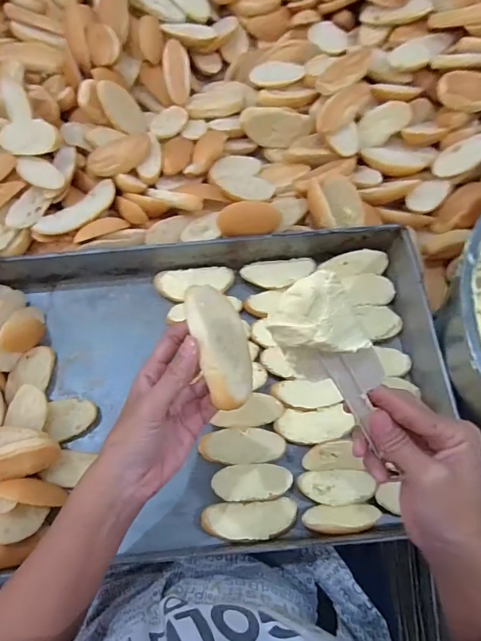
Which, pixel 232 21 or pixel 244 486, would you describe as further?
pixel 232 21

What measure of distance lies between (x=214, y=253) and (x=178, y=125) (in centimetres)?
21.9

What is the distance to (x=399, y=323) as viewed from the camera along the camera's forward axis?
55.8 cm

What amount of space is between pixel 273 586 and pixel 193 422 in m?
0.194

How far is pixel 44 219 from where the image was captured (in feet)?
1.632

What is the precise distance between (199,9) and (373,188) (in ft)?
1.269

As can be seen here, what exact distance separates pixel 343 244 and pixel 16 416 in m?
0.452

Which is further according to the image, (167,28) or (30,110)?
(167,28)

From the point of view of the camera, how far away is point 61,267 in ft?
1.657

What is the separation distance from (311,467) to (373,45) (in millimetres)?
595

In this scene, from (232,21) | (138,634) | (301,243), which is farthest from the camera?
(232,21)

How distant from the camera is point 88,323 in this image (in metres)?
0.520

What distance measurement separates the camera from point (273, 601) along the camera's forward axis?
1.106 feet

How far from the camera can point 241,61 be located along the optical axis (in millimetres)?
702

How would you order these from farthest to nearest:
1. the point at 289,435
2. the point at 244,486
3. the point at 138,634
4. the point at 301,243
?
the point at 301,243 → the point at 289,435 → the point at 244,486 → the point at 138,634

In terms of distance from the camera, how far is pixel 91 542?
0.891ft

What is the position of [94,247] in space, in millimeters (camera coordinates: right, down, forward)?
(-181, -84, 504)

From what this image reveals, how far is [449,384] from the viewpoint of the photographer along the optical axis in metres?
0.480

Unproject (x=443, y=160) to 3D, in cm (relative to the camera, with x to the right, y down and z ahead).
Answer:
(26.3, -20.0, 64.8)

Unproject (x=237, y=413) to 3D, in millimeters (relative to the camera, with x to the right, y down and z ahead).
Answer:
(-5, 114, 473)

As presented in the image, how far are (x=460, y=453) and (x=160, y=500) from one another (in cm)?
30.7

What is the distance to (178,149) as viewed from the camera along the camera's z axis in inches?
23.39

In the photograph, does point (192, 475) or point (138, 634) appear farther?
point (192, 475)
